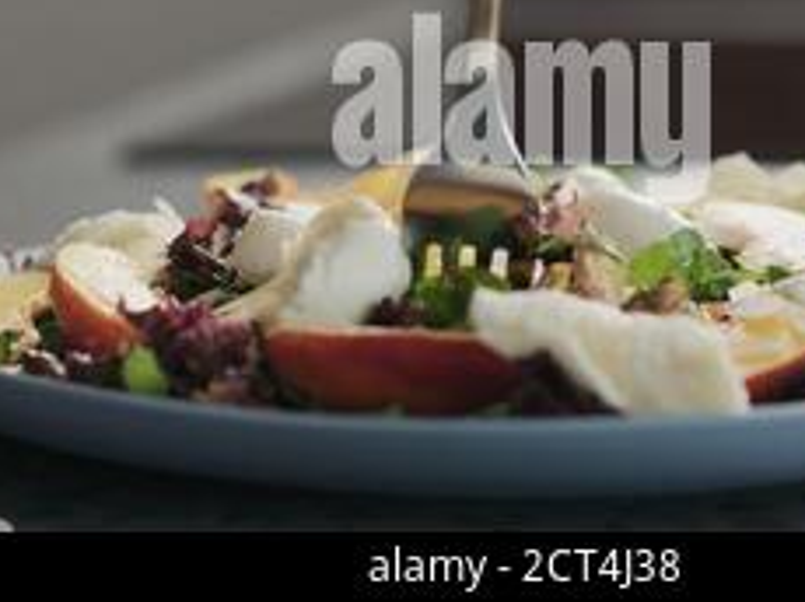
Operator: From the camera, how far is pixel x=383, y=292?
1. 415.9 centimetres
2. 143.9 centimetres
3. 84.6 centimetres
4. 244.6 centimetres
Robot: 3
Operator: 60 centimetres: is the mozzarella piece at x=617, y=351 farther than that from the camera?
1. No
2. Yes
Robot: 2
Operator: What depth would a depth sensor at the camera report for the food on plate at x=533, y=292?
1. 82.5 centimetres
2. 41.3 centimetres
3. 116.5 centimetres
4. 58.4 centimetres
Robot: 1
